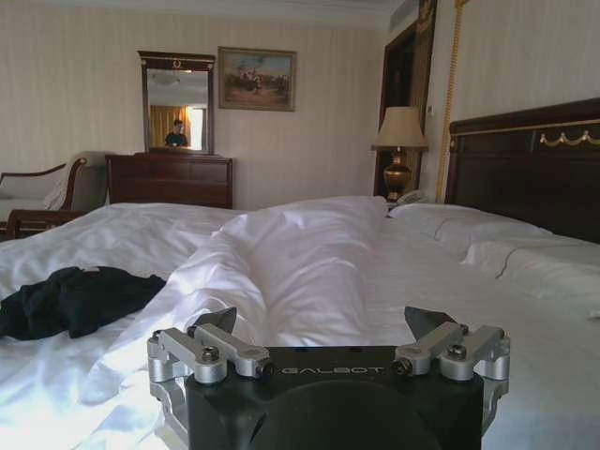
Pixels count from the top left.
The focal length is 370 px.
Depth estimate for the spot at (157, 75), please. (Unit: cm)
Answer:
approx. 367 centimeters
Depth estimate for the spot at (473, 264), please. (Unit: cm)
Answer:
approx. 132 centimeters
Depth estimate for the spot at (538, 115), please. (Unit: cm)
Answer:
approx. 164 centimeters
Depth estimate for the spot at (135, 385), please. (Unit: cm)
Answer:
approx. 41 centimeters
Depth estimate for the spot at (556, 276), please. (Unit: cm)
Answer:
approx. 100 centimeters
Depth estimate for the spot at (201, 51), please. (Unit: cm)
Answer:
approx. 372 centimeters
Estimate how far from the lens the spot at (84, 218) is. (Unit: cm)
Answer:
approx. 168 centimeters
